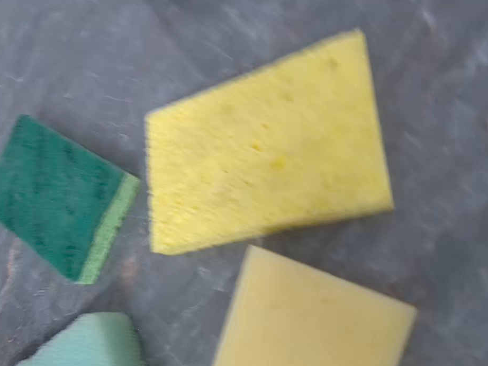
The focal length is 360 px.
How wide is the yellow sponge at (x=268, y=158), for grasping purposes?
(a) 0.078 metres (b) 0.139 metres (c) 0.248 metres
a
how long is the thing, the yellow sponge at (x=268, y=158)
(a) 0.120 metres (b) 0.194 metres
a
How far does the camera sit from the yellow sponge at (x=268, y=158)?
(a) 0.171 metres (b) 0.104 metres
a
